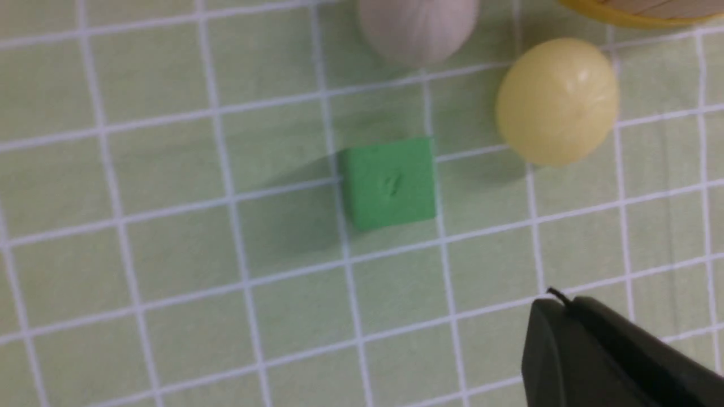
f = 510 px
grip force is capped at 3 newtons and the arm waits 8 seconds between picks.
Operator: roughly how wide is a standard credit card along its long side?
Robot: it's about 8.6 centimetres along its long side.
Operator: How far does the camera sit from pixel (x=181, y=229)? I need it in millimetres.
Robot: About 234 millimeters
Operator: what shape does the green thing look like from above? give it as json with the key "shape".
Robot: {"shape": "square"}
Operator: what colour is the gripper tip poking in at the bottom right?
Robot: it's black.
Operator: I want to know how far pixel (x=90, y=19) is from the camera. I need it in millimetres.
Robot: About 220 millimeters
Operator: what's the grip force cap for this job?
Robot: the grip force is capped at 3 newtons.
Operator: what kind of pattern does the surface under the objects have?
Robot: it has a grid of pale lines crossing each other.
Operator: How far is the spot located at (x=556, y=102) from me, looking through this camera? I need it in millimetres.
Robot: About 219 millimeters
